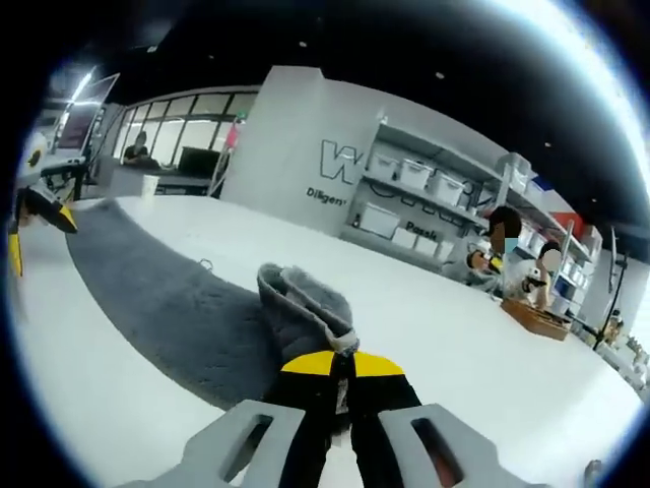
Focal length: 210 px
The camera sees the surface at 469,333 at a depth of 37.5 cm.
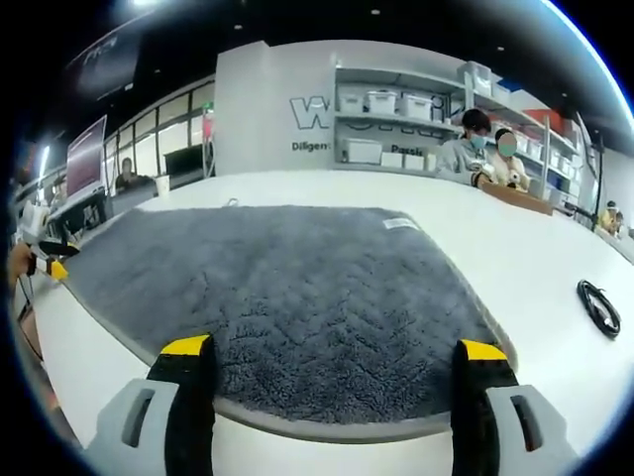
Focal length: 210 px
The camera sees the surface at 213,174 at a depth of 248.9 cm.
